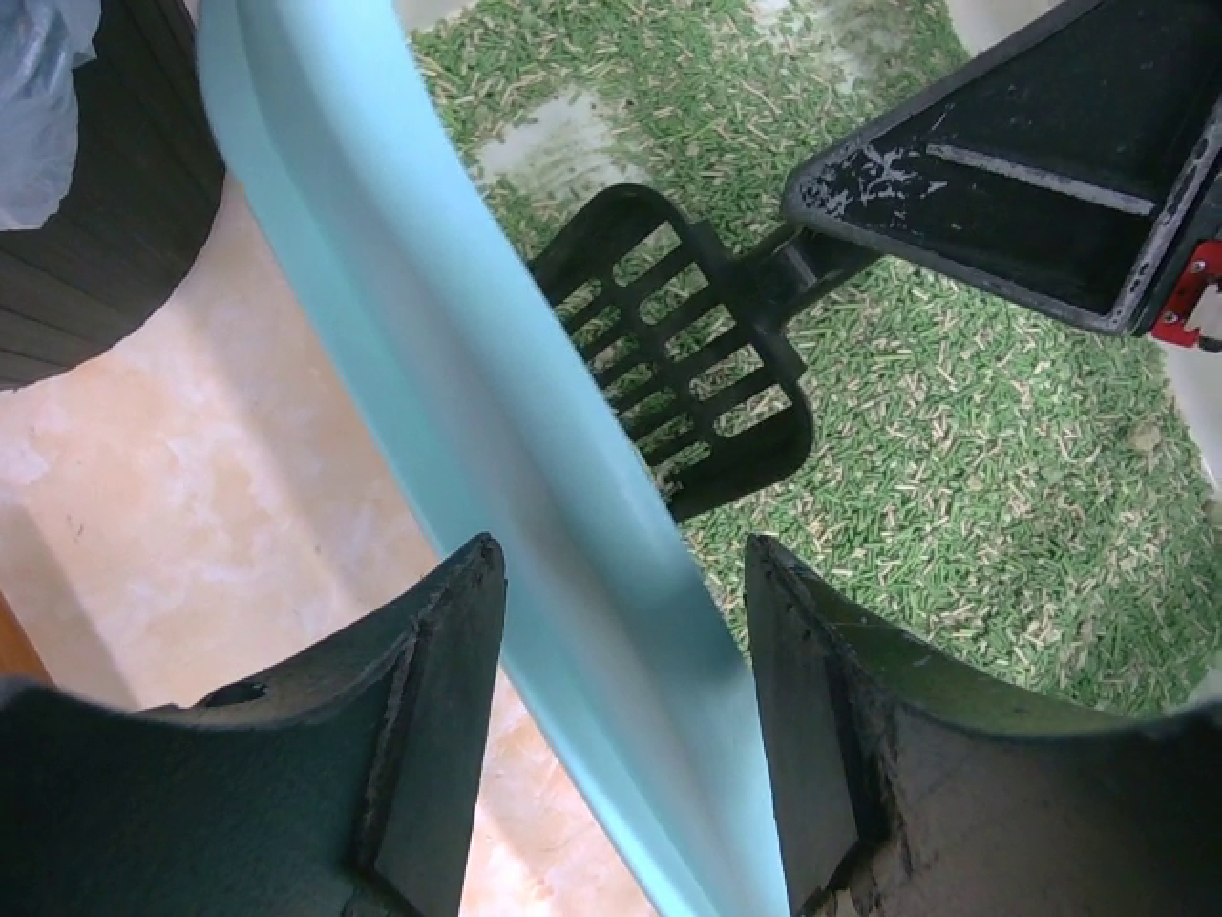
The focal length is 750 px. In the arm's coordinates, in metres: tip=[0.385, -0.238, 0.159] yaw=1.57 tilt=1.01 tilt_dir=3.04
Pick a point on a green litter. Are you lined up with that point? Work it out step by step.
Green litter: pixel (1003, 491)
Going straight down, the gripper lands at: (625, 555)
Gap right in the image ~ 0.175 m
Gap up in the image ~ 0.025 m
Image right, in the arm's axes = (cos(yaw), sin(yaw)) = (cos(1.57), sin(1.57)) = (0.001, 1.000)
Image up, in the arm's axes = (-sin(yaw), cos(yaw)) = (-1.000, 0.001)
Move = gap right * image right + gap up * image up = 0.175 * (0.001, 1.000) + 0.025 * (-1.000, 0.001) = (-0.025, 0.175) m
Target = tip + move = (0.385, -0.238) + (-0.025, 0.175) = (0.360, -0.063) m
Length of the move = sqrt((-0.025)**2 + 0.175**2) = 0.177 m
Lined up (within 0.02 m)? 0.177 >= 0.02, so no
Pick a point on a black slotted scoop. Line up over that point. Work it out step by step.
Black slotted scoop: pixel (694, 367)
Going straight down, the gripper lands at: (625, 555)
Gap right in the image ~ 0.035 m
Gap up in the image ~ 0.060 m
Image right, in the arm's axes = (cos(yaw), sin(yaw)) = (cos(1.57), sin(1.57)) = (0.001, 1.000)
Image up, in the arm's axes = (-sin(yaw), cos(yaw)) = (-1.000, 0.001)
Move = gap right * image right + gap up * image up = 0.035 * (0.001, 1.000) + 0.060 * (-1.000, 0.001) = (-0.060, 0.035) m
Target = tip + move = (0.385, -0.238) + (-0.060, 0.035) = (0.325, -0.203) m
Length of the move = sqrt((-0.060)**2 + 0.035**2) = 0.069 m
Lined up before moving (within 0.02 m)? 0.069 >= 0.02, so no
